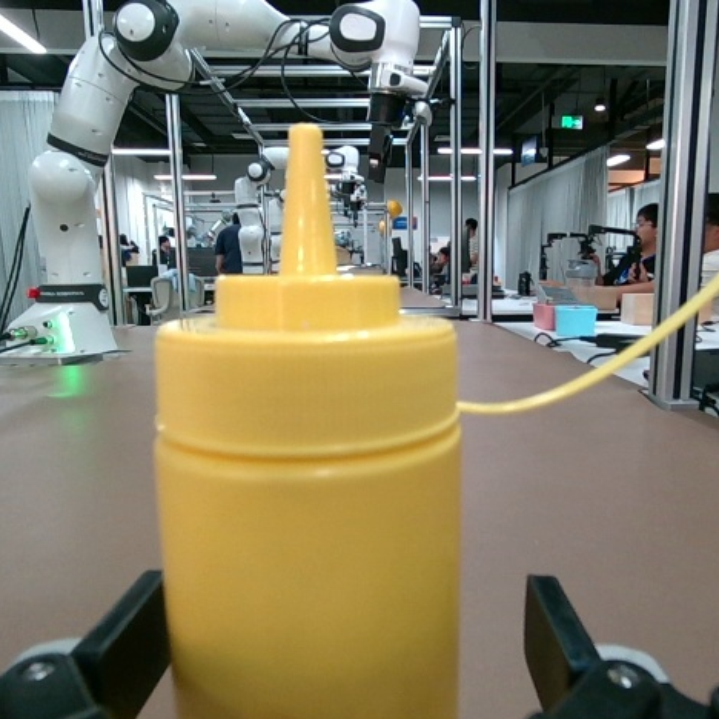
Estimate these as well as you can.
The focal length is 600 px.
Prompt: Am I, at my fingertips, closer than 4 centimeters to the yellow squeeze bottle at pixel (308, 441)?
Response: no

